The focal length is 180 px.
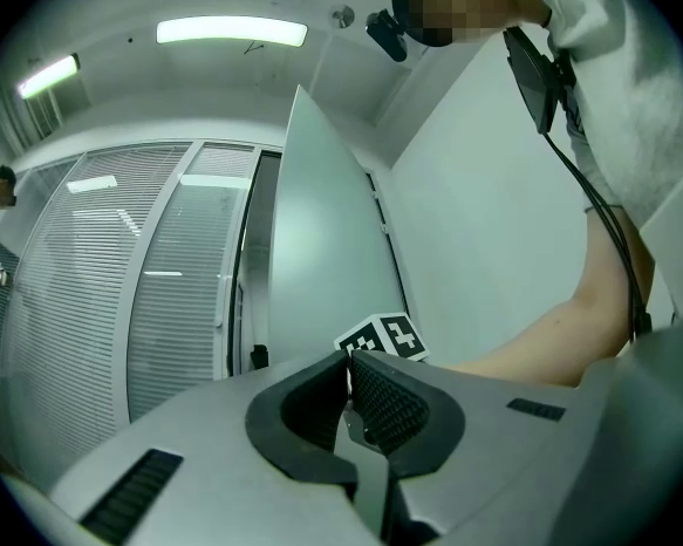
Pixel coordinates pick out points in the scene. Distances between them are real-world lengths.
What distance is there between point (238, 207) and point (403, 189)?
126.1cm

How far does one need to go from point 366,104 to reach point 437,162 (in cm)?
160.3

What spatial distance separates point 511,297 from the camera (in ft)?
2.070

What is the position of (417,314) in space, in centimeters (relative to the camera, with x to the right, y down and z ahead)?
(42.4, 23.6, 93.0)

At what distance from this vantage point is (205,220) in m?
0.725

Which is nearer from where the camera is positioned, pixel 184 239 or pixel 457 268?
pixel 184 239

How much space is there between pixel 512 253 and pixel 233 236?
1.329 meters

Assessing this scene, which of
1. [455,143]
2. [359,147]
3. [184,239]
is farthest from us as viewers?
[359,147]

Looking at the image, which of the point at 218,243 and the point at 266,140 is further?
the point at 266,140

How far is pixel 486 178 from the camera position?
73.9 centimetres

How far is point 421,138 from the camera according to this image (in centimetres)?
118.0

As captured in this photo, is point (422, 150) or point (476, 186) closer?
point (476, 186)

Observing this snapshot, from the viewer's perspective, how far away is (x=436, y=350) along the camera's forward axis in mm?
876

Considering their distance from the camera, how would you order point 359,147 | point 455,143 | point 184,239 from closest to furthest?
point 184,239 < point 455,143 < point 359,147

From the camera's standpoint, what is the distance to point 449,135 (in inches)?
36.78

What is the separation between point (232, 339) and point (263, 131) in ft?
4.732

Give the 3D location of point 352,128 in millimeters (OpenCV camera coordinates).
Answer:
(105, -1585, 1599)

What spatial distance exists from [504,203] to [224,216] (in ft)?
4.655

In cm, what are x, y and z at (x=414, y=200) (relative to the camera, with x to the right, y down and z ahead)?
(56.6, -56.3, 125.7)

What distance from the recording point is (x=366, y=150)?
1.472 metres

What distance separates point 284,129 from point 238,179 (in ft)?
2.388

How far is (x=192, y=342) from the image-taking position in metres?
0.547

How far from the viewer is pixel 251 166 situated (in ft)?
3.058
